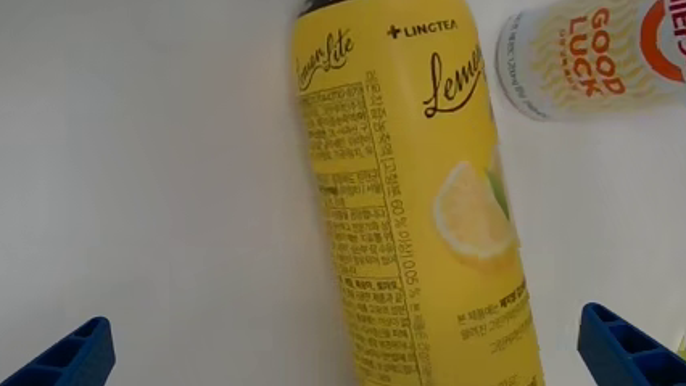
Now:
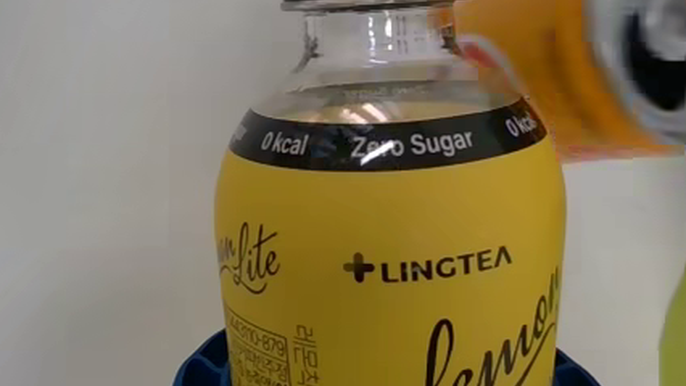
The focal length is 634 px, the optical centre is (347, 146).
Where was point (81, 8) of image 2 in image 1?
out of view
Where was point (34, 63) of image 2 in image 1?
out of view
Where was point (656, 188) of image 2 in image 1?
out of view
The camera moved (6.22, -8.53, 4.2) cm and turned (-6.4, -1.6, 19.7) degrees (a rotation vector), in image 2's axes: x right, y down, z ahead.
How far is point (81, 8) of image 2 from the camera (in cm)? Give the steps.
Match in image 1: out of view, so can't triangulate
Depth: about 20.0 cm
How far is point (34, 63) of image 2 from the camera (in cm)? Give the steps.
Match in image 1: out of view, so can't triangulate
Depth: about 19.3 cm
